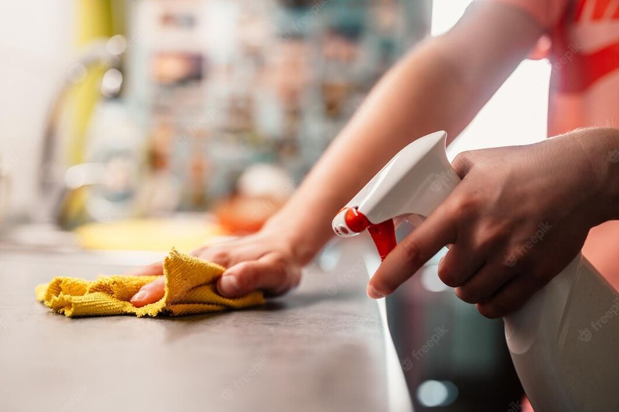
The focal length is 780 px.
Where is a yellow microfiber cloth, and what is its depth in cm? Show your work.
Pixel: (121, 290)
Edge pixels: (38, 297), (259, 291)
Apparent span = √((259 - 38)² + (297 - 291)²) = 221 px
Physical span ≈ 17.9 cm
Depth = focal length · physical span / apparent span = 780 · 17.9 / 221 = 63.2 cm
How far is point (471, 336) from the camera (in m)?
1.10
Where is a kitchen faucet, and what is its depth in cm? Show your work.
Pixel: (49, 144)
Edge pixels: (36, 221), (105, 38)
Apparent span = √((105 - 36)² + (221 - 38)²) = 196 px
Physical span ≈ 33.5 cm
Depth = focal length · physical span / apparent span = 780 · 33.5 / 196 = 133.3 cm
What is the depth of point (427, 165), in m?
0.55
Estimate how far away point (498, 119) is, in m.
1.50
